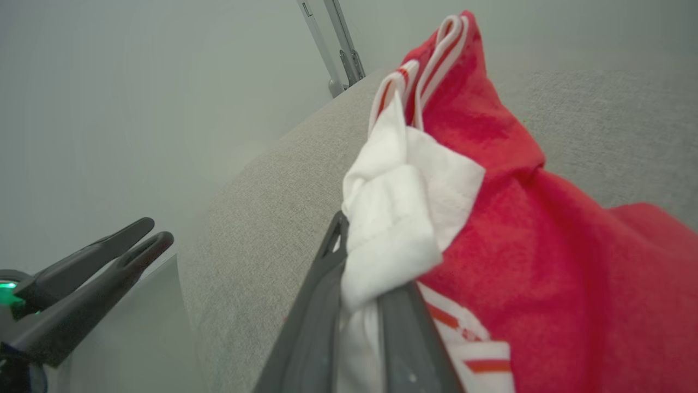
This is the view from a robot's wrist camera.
Input: depth of point <205, 246>
Answer in a sentence.
Output: The depth of point <205, 246> is 29.7cm.
Input: how far away is point <576, 148> from the camera in this shot
Answer in a sentence.
Output: Relative to the camera, point <576, 148> sits at a depth of 19.0cm.
Input: Find the depth of point <115, 132>. Answer in a sentence.
Output: The distance between the lens and point <115, 132> is 55.1cm.
Input: Find the depth of point <61, 302>. Answer in a sentence.
Output: The camera is separated from point <61, 302> by 13.4cm.
